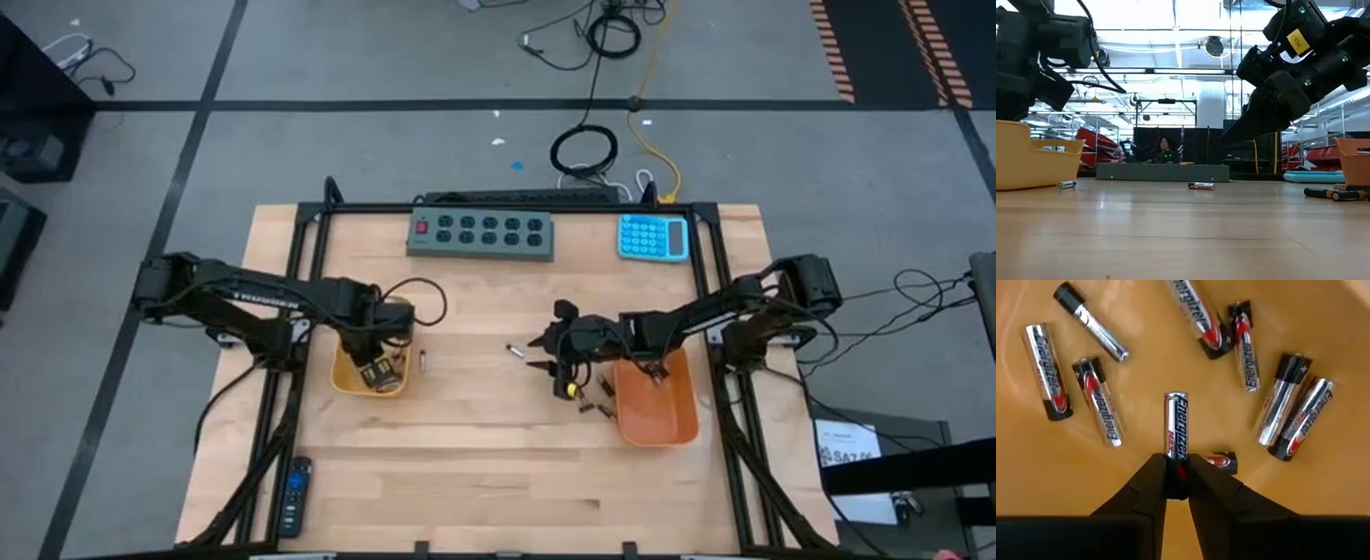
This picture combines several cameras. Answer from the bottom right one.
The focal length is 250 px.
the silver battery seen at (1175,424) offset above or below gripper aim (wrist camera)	Up 21 millimetres.
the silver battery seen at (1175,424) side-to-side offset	Left 1 millimetre.
